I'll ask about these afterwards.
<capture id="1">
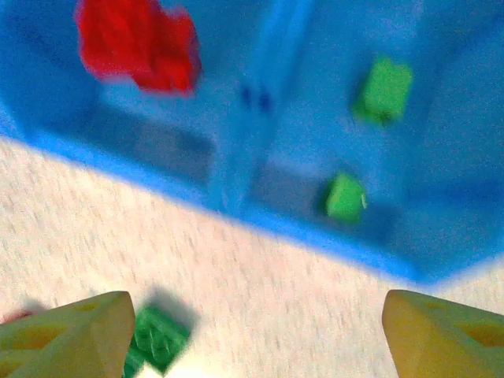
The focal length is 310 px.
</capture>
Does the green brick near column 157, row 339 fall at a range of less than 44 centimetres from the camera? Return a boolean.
True

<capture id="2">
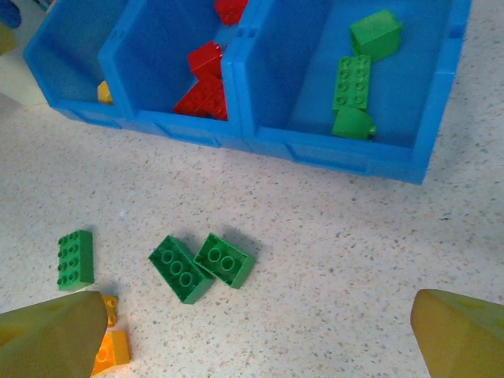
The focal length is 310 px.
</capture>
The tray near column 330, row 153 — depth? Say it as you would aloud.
Twenty-five centimetres

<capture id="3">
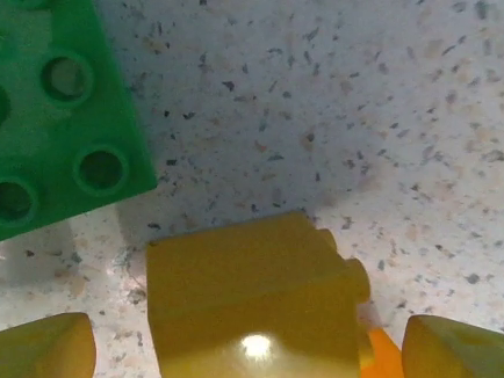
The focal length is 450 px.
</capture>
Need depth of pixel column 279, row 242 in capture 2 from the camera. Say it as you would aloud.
Twenty-nine centimetres

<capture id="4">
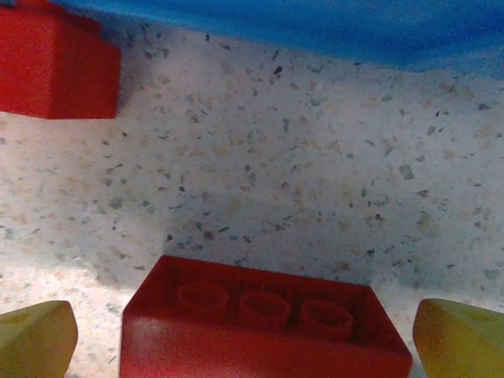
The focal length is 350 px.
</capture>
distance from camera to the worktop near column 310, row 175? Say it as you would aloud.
Ten centimetres

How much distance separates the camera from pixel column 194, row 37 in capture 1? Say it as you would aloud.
Nineteen centimetres

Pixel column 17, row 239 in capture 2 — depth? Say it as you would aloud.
Forty-two centimetres

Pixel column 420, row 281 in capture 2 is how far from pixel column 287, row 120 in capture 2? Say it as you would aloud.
Twenty centimetres

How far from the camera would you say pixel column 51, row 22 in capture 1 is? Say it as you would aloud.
Nineteen centimetres

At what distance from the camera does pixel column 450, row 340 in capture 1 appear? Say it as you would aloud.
Six centimetres

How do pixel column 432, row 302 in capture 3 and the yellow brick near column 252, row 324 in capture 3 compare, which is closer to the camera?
The yellow brick near column 252, row 324 in capture 3

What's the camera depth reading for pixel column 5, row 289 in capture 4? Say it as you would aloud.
Eleven centimetres

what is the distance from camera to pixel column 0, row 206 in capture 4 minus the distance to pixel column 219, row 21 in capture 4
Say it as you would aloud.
Three centimetres

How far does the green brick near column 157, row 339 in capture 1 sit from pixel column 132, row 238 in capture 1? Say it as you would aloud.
Eight centimetres

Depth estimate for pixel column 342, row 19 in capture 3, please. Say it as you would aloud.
Ten centimetres

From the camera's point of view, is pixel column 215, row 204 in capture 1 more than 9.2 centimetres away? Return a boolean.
True

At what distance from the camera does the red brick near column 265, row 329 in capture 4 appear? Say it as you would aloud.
Eight centimetres

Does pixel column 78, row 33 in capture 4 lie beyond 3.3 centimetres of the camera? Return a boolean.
True

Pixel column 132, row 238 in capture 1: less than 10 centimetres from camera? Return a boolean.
False

